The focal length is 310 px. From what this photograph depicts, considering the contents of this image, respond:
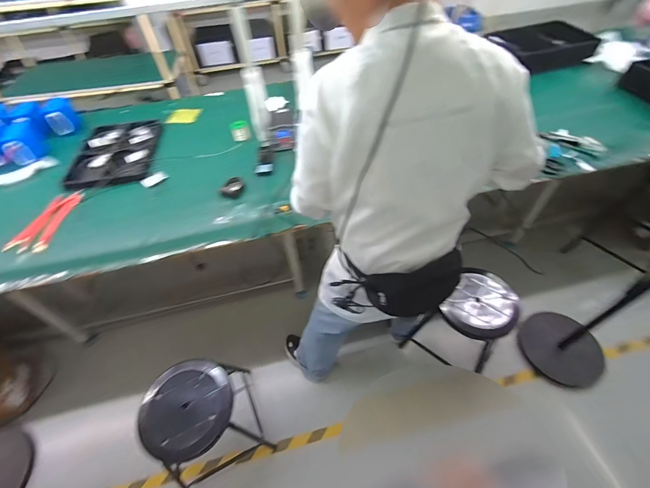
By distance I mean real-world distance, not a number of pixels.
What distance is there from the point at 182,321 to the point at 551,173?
2.345m

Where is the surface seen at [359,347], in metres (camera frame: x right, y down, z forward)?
(0.191, 0.575, 1.721)

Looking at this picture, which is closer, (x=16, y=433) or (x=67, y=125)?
(x=16, y=433)

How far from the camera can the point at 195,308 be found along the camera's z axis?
7.485 ft

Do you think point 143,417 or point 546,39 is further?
point 546,39

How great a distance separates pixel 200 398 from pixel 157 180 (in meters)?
0.878

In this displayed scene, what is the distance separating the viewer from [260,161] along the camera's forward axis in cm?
132.4

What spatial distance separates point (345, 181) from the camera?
0.647 meters

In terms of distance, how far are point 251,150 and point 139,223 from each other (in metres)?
0.539

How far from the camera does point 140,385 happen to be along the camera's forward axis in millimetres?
1882

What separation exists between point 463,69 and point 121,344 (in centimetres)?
218.7

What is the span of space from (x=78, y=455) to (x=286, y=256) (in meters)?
1.379

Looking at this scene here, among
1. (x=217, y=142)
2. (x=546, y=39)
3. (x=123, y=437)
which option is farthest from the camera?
(x=546, y=39)

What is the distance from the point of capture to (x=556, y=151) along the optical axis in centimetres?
136.1

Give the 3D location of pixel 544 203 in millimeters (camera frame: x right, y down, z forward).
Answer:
(1119, -205, 1587)

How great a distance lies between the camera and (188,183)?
129.9cm

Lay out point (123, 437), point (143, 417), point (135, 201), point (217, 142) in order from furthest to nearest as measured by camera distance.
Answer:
point (123, 437)
point (217, 142)
point (135, 201)
point (143, 417)

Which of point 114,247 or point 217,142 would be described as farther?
point 217,142

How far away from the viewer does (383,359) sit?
169.2 cm

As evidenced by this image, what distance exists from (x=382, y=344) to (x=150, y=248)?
121.2 cm

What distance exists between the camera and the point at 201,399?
1.015 metres

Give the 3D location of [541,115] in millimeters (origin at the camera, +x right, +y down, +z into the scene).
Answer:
(1609, -956, 2312)

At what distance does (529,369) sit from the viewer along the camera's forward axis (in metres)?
1.464
